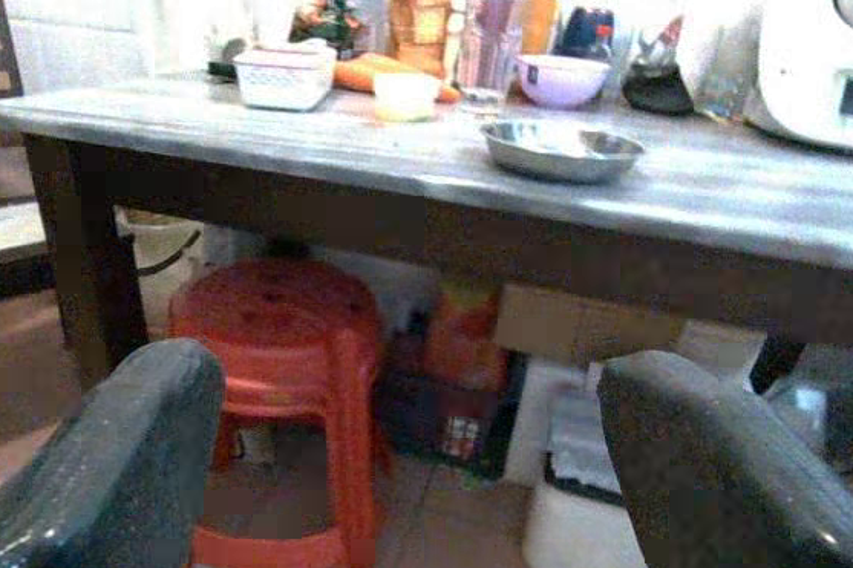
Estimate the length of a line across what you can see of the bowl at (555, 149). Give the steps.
Physical size ≈ 13.1 cm
Endpoints: (487, 142), (638, 158)
Size in pixels = √((638 − 487)² + (158 − 142)²) = 152 px
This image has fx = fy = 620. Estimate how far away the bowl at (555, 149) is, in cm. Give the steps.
Depth = focal length × physical size ÷ size in pixels = 620 × 13.1 ÷ 152 = 53.4 cm
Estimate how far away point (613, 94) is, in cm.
101.3
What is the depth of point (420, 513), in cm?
114.4
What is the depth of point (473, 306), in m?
1.130
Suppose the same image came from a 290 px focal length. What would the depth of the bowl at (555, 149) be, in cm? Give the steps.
Depth = focal length × physical size ÷ size in pixels = 290 × 13.1 ÷ 152 = 25.0 cm
